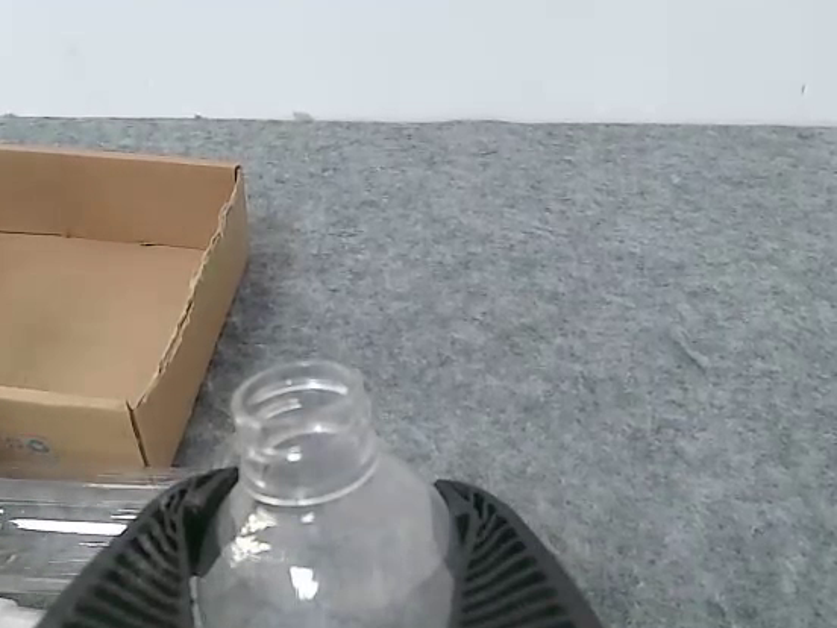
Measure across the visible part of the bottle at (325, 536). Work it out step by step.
Physical size ≈ 3.9 cm
Endpoints: (208, 536), (452, 536)
Apparent size = 452 − 208 = 244 px
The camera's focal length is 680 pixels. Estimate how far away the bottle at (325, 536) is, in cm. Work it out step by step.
Distance from the camera = focal length × physical size / apparent size = 680 × 3.9 / 244 = 10.9 cm
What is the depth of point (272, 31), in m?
0.429
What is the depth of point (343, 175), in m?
0.421
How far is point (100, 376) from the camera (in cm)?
30.7
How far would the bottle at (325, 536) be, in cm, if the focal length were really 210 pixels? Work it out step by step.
Distance from the camera = focal length × physical size / apparent size = 210 × 3.9 / 244 = 3.4 cm
